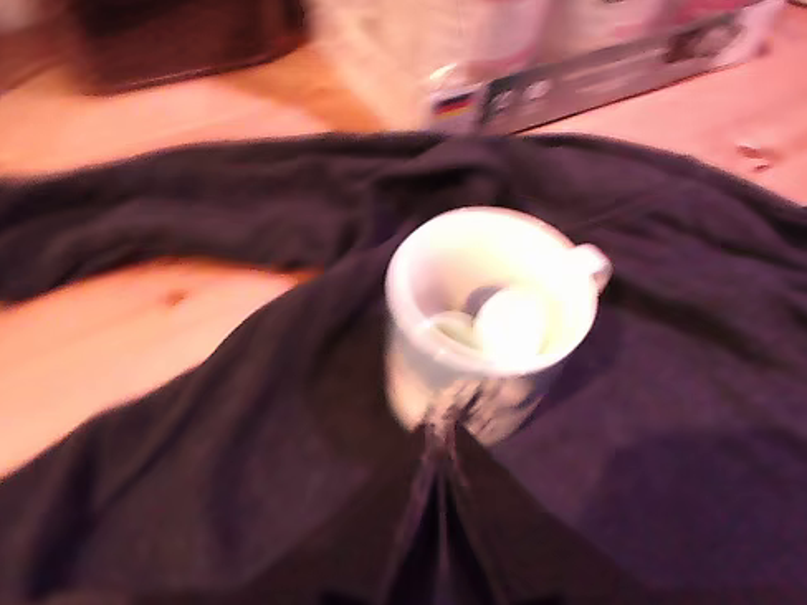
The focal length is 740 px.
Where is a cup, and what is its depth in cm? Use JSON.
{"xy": [467, 253], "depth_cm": 32.6}
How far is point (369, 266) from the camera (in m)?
0.376
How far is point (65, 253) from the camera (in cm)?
37.0
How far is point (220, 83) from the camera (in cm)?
48.9
